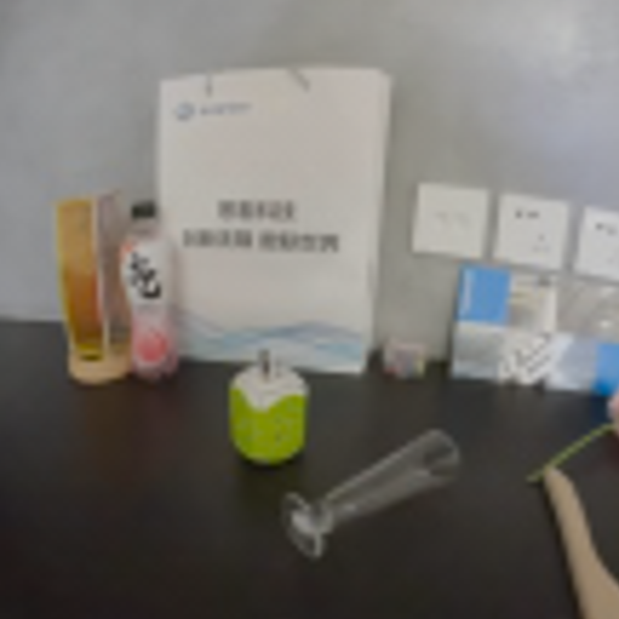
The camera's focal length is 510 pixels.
I want to know how far the white sign @ (277, 214) is from the surface at (249, 272). [millimetres] No need to be exact. Write numbers in words.
Answer:
Seventy-nine millimetres
I want to know how far the green bottle @ (272, 409) is from the tall orange bottle @ (83, 295). [millimetres] No need to be exact. Write numbers in words.
Answer:
Three hundred twenty-six millimetres
I want to know how far the surface at (512, 197) is from the dark table @ (25, 507). [millimetres] No need to be exact. Write numbers in words.
Answer:
Six hundred six millimetres
I want to know how far the surface at (484, 587) is from the surface at (558, 77). [millimetres] No need to be exact. Write numbers in words.
Answer:
Five hundred fifty-seven millimetres
